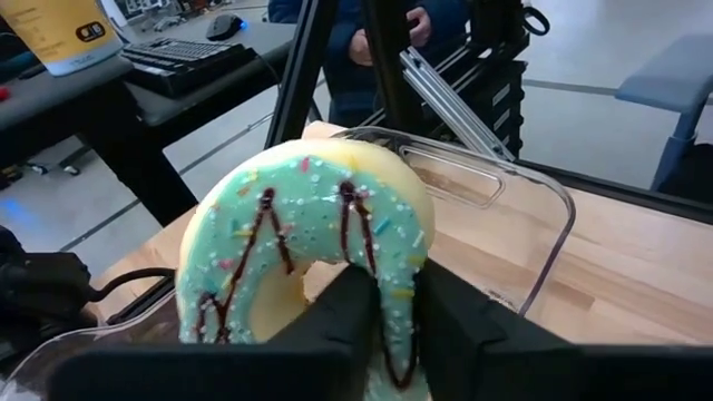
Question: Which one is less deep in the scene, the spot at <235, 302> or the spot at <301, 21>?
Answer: Closer: the spot at <235, 302>

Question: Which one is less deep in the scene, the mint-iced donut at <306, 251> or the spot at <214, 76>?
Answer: Closer: the mint-iced donut at <306, 251>

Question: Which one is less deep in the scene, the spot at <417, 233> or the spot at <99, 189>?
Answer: Closer: the spot at <417, 233>

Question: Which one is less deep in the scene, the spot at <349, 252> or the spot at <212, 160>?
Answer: Closer: the spot at <349, 252>

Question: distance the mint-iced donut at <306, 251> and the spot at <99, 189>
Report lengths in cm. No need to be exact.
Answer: I get 286 cm.

